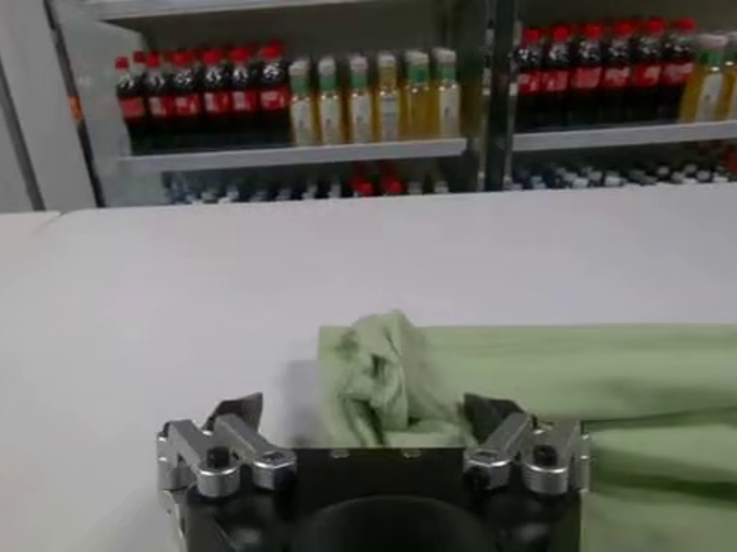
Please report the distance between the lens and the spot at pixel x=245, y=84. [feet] 3.9
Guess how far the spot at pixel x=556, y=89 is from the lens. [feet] 4.0
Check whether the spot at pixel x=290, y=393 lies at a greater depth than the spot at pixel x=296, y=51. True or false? False.
